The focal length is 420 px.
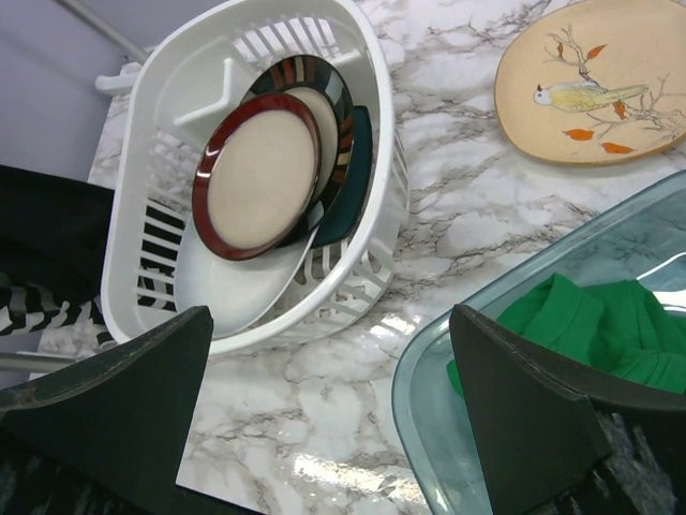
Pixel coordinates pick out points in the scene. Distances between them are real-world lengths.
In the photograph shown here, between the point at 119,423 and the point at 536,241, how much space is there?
42.4cm

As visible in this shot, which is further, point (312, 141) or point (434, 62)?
point (434, 62)

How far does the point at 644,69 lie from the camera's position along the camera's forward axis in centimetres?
42.3

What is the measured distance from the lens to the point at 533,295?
36.1 cm

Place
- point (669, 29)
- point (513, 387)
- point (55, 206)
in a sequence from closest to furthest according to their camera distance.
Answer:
point (513, 387)
point (669, 29)
point (55, 206)

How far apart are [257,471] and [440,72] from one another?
0.539 m

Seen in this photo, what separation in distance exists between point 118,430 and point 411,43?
599mm

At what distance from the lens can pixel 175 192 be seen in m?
0.545

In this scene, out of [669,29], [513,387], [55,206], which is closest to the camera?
[513,387]

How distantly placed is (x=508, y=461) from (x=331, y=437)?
400 millimetres

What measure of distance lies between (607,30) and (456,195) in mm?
236

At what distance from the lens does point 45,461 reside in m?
0.068

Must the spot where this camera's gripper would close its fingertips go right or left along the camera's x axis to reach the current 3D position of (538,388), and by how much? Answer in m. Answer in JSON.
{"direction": "right", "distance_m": 0.043}

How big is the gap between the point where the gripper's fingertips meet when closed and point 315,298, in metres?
0.183

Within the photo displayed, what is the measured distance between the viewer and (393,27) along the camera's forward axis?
590mm

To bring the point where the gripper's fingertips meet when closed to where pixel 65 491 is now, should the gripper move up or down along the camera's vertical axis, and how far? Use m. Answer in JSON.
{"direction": "down", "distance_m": 0.021}

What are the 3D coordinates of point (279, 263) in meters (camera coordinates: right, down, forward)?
(-0.075, 0.004, 0.477)

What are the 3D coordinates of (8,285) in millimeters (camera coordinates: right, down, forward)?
(-344, 26, 423)

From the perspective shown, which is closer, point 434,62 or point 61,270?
point 61,270

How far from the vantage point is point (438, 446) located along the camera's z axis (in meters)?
0.371

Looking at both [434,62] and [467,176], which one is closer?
[467,176]

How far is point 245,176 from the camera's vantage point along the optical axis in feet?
1.661

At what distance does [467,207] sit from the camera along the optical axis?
1.548 feet

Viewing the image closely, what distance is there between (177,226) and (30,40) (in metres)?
0.529

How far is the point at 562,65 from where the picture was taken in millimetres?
461

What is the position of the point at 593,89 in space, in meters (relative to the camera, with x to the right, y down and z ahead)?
(0.262, -0.180, 0.441)

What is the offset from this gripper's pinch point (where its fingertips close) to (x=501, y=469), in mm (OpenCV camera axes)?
(44, 31, -47)
